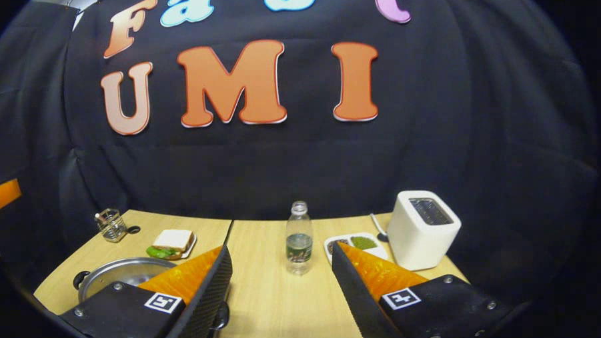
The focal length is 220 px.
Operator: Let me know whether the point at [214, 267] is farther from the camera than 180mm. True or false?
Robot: False
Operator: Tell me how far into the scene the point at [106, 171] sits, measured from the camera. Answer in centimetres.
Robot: About 68.1cm
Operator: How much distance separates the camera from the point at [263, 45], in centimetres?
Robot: About 56.5cm
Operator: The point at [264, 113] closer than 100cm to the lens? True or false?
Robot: True
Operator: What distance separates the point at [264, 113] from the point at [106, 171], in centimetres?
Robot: About 81.0cm
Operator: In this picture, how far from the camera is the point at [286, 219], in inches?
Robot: About 31.7in
